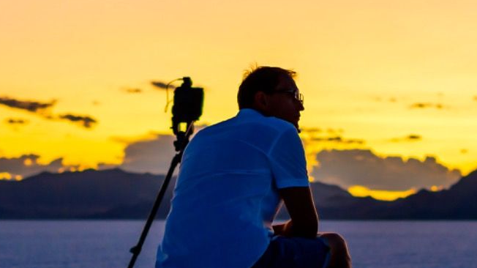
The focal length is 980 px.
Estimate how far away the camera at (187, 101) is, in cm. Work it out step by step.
Edges: (189, 77), (183, 131)
Physical span ≈ 34.6 cm
Span in the image = √((189 − 183)² + (131 − 77)²) = 54 px
Depth = focal length × physical span / span in the image = 980 × 34.6 / 54 = 627.9 cm
